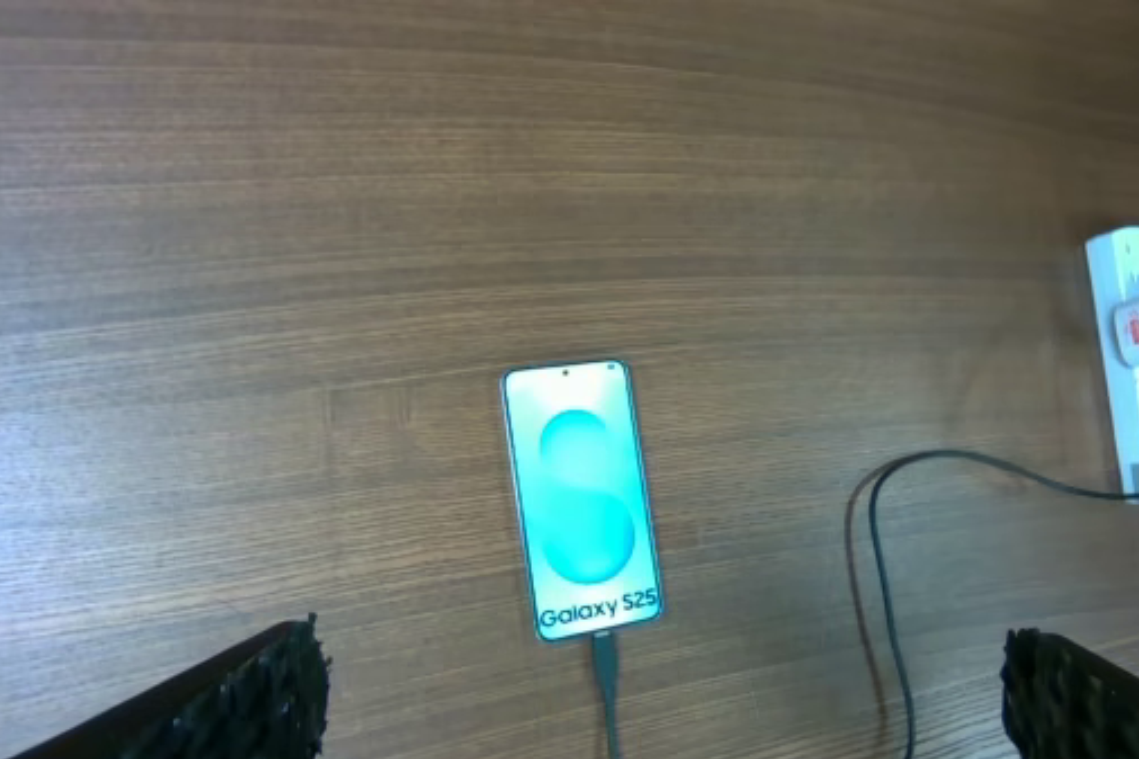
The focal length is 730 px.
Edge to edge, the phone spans 7.0 centimetres.
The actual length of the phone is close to 14.5 centimetres.
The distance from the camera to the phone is 39.6 centimetres.
